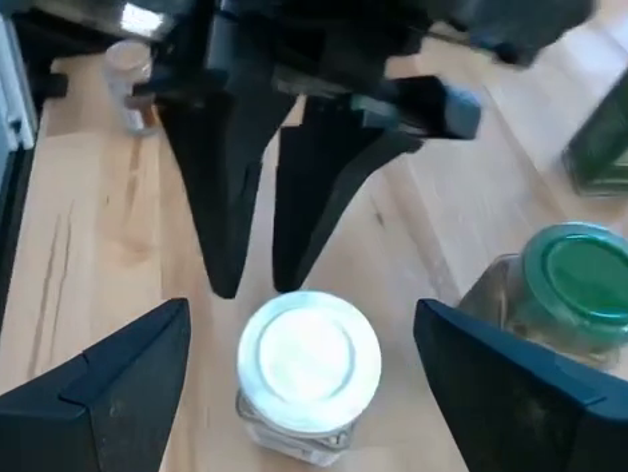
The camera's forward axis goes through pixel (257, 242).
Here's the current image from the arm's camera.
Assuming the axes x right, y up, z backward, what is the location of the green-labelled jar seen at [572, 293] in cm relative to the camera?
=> (10.1, -1.6, -14.0)
